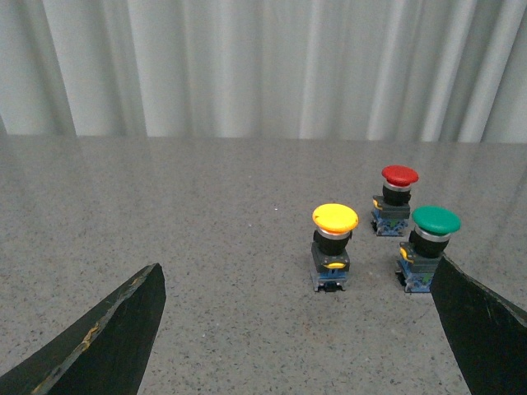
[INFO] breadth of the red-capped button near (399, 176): 0.036 m.
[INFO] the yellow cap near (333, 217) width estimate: 0.038 m.
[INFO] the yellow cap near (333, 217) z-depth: 0.278 m.
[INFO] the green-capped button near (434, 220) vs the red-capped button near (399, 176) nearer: The green-capped button.
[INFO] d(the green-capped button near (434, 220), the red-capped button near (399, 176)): 0.085 m.
